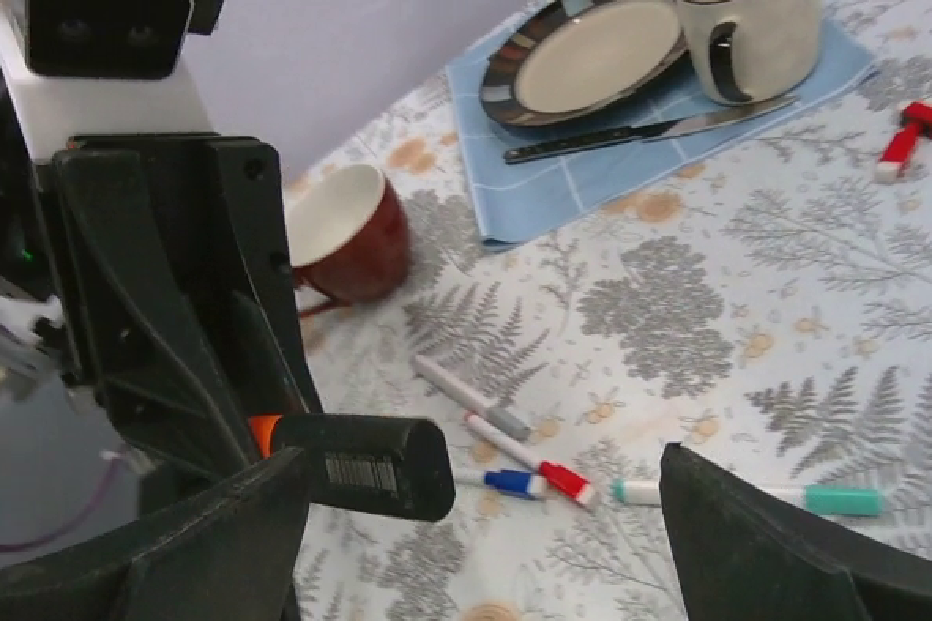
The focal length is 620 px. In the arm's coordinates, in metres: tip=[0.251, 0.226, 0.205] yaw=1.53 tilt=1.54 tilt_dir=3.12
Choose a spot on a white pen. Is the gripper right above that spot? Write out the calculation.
White pen: pixel (464, 394)
Where the gripper would land: (485, 461)
Offset right in the image ≈ -0.107 m
Offset up in the image ≈ 0.172 m
Image right, in the arm's axes = (cos(yaw), sin(yaw)) = (cos(1.53), sin(1.53)) = (0.041, 0.999)
Image up, in the arm's axes = (-sin(yaw), cos(yaw)) = (-0.999, 0.041)
Move = offset right × image right + offset up × image up = -0.107 × (0.041, 0.999) + 0.172 × (-0.999, 0.041) = (-0.176, -0.100) m
Goal = tip + move = (0.251, 0.226) + (-0.176, -0.100) = (0.075, 0.126) m
Length of the move = √((-0.176)² + (-0.100)²) = 0.202 m
Lined up (within 0.02 m)? 0.202 ≥ 0.02, so no
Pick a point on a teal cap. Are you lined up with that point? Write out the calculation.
Teal cap: pixel (825, 500)
Where the gripper would land: (485, 461)
Offset right in the image ≈ 0.081 m
Offset up in the image ≈ 0.054 m, ignoring height (the point only appears below the landing spot because of the viewpoint)
Image right, in the arm's axes = (cos(yaw), sin(yaw)) = (cos(1.53), sin(1.53)) = (0.041, 0.999)
Image up, in the arm's axes = (-sin(yaw), cos(yaw)) = (-0.999, 0.041)
Move = offset right × image right + offset up × image up = 0.081 × (0.041, 0.999) + 0.054 × (-0.999, 0.041) = (-0.051, 0.083) m
Goal = tip + move = (0.251, 0.226) + (-0.051, 0.083) = (0.200, 0.309) m
Length of the move = √((-0.051)² + 0.083²) = 0.097 m
Lined up (within 0.02 m)? 0.097 ≥ 0.02, so no
